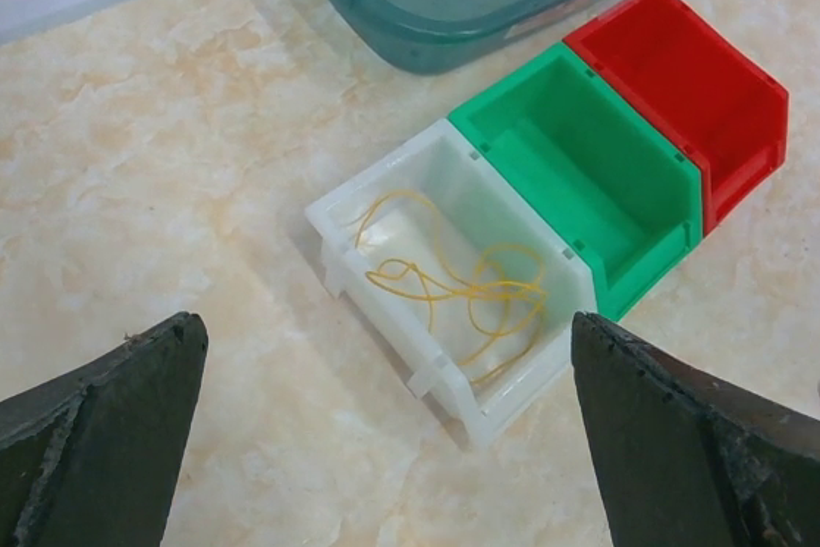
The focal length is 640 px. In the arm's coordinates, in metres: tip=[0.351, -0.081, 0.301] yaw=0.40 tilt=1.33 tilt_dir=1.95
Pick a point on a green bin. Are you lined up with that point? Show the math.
Green bin: pixel (583, 167)
Going straight down, the gripper lands at: (351, 474)
Offset right in the image ≈ 0.182 m
Offset up in the image ≈ 0.237 m
Image right, in the arm's axes = (cos(yaw), sin(yaw)) = (cos(0.40), sin(0.40)) = (0.921, 0.389)
Image up, in the arm's axes = (-sin(yaw), cos(yaw)) = (-0.389, 0.921)
Move = offset right · image right + offset up · image up = 0.182 · (0.921, 0.389) + 0.237 · (-0.389, 0.921) = (0.075, 0.289) m
Goal = tip + move = (0.351, -0.081) + (0.075, 0.289) = (0.426, 0.208) m
Length of the move = √(0.075² + 0.289²) = 0.299 m
Lined up (within 0.02 m)? 0.299 ≥ 0.02, so no
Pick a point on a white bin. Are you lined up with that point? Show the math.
White bin: pixel (458, 285)
Going straight down, the gripper lands at: (351, 474)
Offset right in the image ≈ 0.074 m
Offset up in the image ≈ 0.132 m
Image right, in the arm's axes = (cos(yaw), sin(yaw)) = (cos(0.40), sin(0.40)) = (0.921, 0.389)
Image up, in the arm's axes = (-sin(yaw), cos(yaw)) = (-0.389, 0.921)
Move = offset right · image right + offset up · image up = 0.074 · (0.921, 0.389) + 0.132 · (-0.389, 0.921) = (0.017, 0.150) m
Goal = tip + move = (0.351, -0.081) + (0.017, 0.150) = (0.368, 0.069) m
Length of the move = √(0.017² + 0.150²) = 0.151 m
Lined up (within 0.02 m)? 0.151 ≥ 0.02, so no
